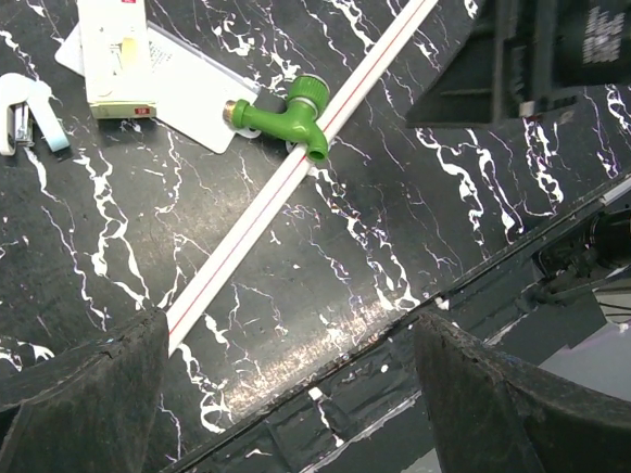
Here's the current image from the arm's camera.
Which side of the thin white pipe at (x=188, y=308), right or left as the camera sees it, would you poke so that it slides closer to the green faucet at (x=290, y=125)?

left

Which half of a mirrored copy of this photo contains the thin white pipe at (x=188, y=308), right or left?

right

